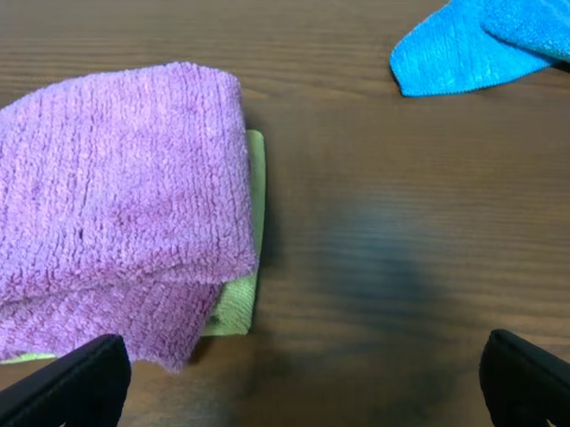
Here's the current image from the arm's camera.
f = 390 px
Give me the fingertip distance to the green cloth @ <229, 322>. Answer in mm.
~99 mm
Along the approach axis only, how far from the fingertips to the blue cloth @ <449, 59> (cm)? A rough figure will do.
~24 cm
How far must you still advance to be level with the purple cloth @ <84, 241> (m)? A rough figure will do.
~0.06 m
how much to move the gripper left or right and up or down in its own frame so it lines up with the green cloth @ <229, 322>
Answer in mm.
Left 32 mm and down 57 mm
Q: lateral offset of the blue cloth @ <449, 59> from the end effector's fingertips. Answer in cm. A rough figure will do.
Right 11 cm
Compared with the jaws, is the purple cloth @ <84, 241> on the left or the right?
Left
